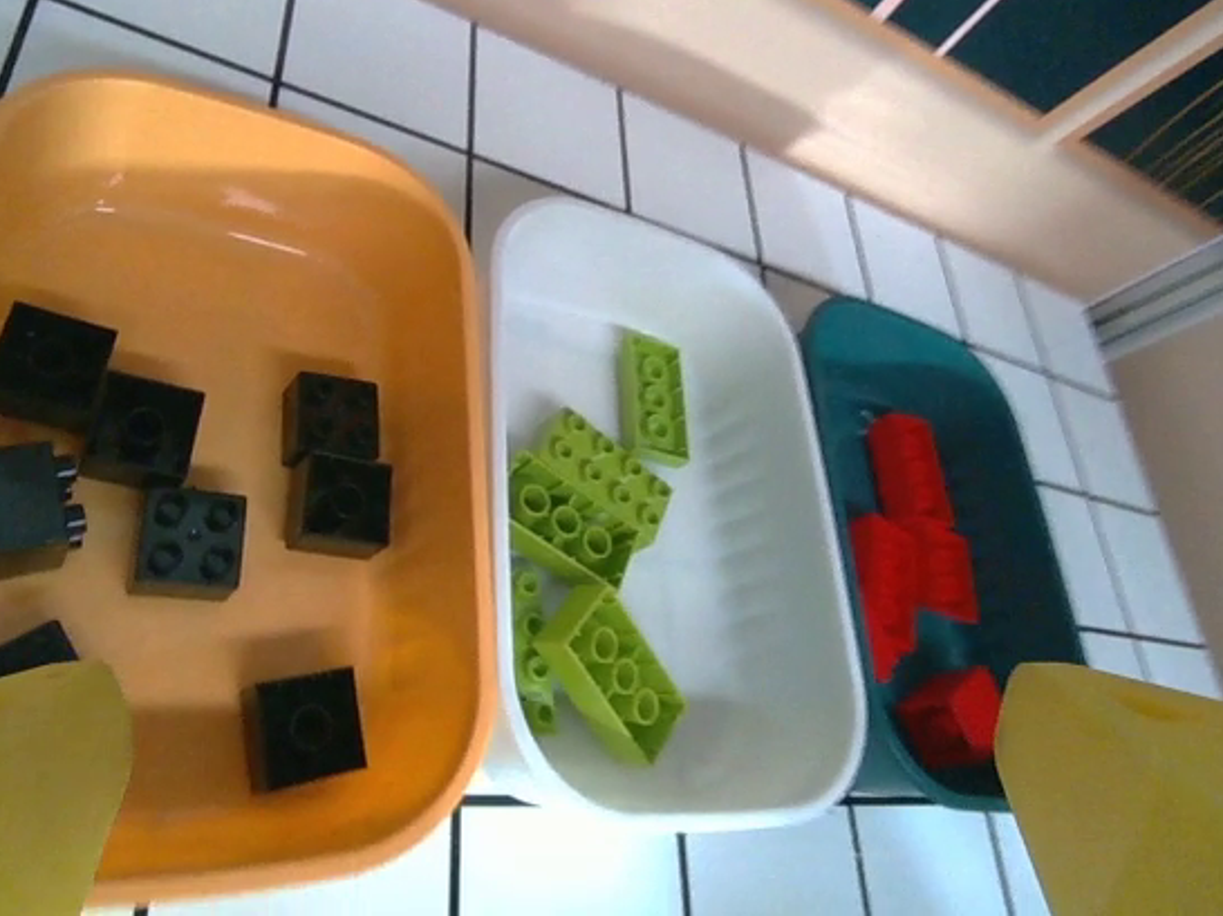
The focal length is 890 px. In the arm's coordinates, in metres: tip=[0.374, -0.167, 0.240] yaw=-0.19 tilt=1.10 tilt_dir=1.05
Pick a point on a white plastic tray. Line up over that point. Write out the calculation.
White plastic tray: at (738, 601)
Going straight down, the gripper lands at: (147, 831)
Error right in the picture ≈ 0.231 m
Error up in the picture ≈ 0.105 m
Picture right, in the arm's axes = (cos(yaw), sin(yaw)) = (cos(-0.19), sin(-0.19)) = (0.982, -0.189)
Picture up, in the arm's axes = (-sin(yaw), cos(yaw)) = (0.189, 0.982)
Move = error right × picture right + error up × picture up = 0.231 × (0.982, -0.189) + 0.105 × (0.189, 0.982) = (0.247, 0.059) m
Goal = tip + move = (0.374, -0.167) + (0.247, 0.059) = (0.621, -0.108) m
Distance to move = √(0.247² + 0.059²) = 0.254 m
Lined up before the move (within 0.02 m)? 0.254 ≥ 0.02, so no
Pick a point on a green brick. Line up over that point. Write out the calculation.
Green brick: at (592, 646)
Going straight down, the gripper lands at: (147, 831)
Error right in the picture ≈ 0.137 m
Error up in the picture ≈ 0.067 m
Picture right, in the arm's axes = (cos(yaw), sin(yaw)) = (cos(-0.19), sin(-0.19)) = (0.982, -0.189)
Picture up, in the arm's axes = (-sin(yaw), cos(yaw)) = (0.189, 0.982)
Move = error right × picture right + error up × picture up = 0.137 × (0.982, -0.189) + 0.067 × (0.189, 0.982) = (0.147, 0.040) m
Goal = tip + move = (0.374, -0.167) + (0.147, 0.040) = (0.521, -0.127) m
Distance to move = √(0.147² + 0.040²) = 0.152 m
Lined up before the move (within 0.02 m)? 0.152 ≥ 0.02, so no
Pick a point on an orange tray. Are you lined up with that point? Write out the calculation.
Orange tray: at (249, 245)
Going straight down, the gripper lands at: (147, 831)
Error right in the picture ≈ -0.008 m, after correcting for the viewing angle (in raw pixels, the point is right of the landing spot)
Error up in the picture ≈ 0.211 m
Picture right, in the arm's axes = (cos(yaw), sin(yaw)) = (cos(-0.19), sin(-0.19)) = (0.982, -0.189)
Picture up, in the arm's axes = (-sin(yaw), cos(yaw)) = (0.189, 0.982)
Move = error right × picture right + error up × picture up = -0.008 × (0.982, -0.189) + 0.211 × (0.189, 0.982) = (0.032, 0.209) m
Goal = tip + move = (0.374, -0.167) + (0.032, 0.209) = (0.406, 0.042) m
Distance to move = √(0.032² + 0.209²) = 0.211 m
Lined up (within 0.02 m)? 0.211 ≥ 0.02, so no
